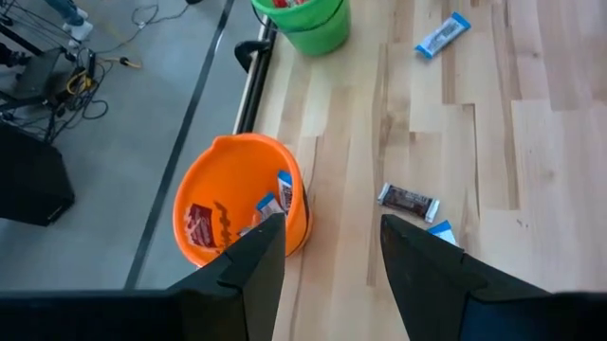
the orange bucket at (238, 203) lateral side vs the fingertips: left
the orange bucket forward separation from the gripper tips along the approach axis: 321 mm
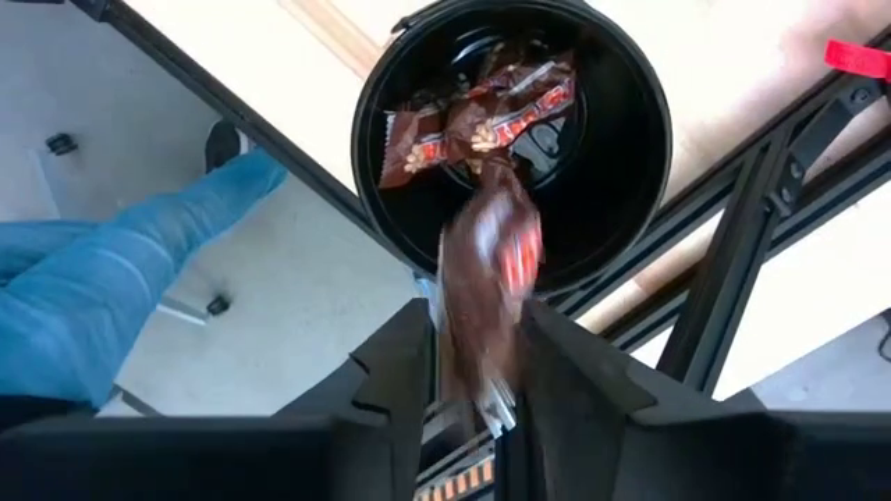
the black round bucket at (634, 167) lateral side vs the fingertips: right
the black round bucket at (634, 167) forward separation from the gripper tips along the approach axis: 139 mm
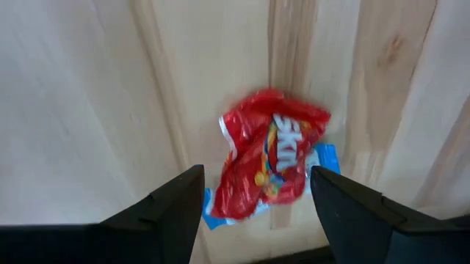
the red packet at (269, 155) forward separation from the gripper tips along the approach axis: 9 mm
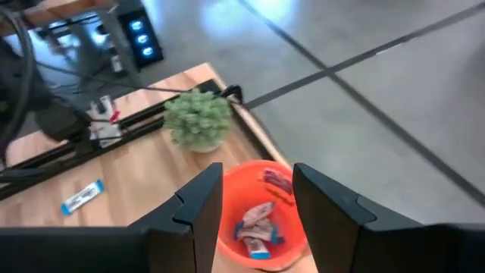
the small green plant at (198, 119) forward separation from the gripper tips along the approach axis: 401 mm
